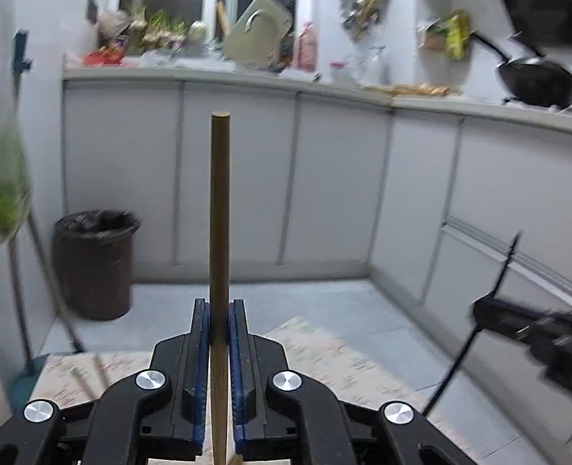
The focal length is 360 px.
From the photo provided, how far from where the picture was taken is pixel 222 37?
1644 millimetres

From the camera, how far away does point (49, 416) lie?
0.057m

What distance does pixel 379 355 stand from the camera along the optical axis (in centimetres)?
105.7

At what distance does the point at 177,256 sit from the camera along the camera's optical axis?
126.9 cm

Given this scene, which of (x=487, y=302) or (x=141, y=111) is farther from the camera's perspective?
(x=141, y=111)

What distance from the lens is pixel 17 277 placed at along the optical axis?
52.7 centimetres

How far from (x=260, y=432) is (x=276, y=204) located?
4.124 feet

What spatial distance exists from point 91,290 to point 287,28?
4.625 ft

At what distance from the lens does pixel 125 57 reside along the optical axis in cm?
142.8

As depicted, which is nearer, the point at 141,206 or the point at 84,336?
the point at 84,336

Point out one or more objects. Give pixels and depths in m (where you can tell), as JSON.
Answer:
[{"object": "floral tablecloth", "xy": [328, 354], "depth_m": 0.596}, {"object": "wok", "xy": [539, 78]}, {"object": "wooden chopstick", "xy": [219, 215]}]

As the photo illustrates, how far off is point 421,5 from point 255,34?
890 millimetres

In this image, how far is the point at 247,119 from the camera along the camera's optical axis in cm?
117.7

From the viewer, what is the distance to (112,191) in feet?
3.643

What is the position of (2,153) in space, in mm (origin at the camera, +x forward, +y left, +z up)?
(178, 185, 52)

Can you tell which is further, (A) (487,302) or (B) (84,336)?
(B) (84,336)

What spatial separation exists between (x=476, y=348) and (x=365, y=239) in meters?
0.694

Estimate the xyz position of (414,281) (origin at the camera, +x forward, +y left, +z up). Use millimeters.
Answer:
(1245, -474, -178)
